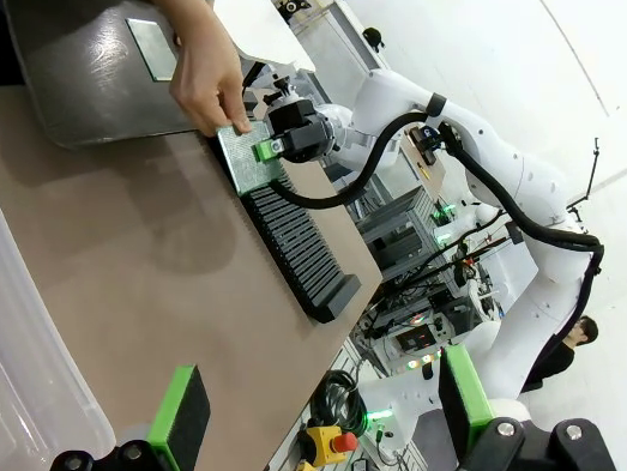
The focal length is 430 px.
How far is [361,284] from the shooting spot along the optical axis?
1010 millimetres

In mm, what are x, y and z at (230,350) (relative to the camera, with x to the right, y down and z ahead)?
(-114, 159, 580)

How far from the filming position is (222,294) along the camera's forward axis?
619mm

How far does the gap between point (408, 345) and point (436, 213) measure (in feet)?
3.065

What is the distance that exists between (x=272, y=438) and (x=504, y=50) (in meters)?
4.106

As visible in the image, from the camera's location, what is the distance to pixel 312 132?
61.4 centimetres

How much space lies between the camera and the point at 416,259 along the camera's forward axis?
2549 mm

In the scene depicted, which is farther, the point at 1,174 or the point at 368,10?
the point at 368,10

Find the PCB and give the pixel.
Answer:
(240, 162)

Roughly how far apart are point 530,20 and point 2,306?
4.401 m

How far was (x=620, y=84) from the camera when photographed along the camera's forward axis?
327.9cm

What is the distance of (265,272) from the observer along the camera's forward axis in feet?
2.403

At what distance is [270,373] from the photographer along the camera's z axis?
62.6cm

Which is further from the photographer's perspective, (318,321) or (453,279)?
(453,279)

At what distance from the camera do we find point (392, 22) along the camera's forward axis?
3.856 m

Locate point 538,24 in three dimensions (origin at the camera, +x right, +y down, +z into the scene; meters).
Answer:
(2.133, -2.001, 3.390)

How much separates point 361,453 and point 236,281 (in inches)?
21.92

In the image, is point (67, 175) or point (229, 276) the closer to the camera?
point (67, 175)
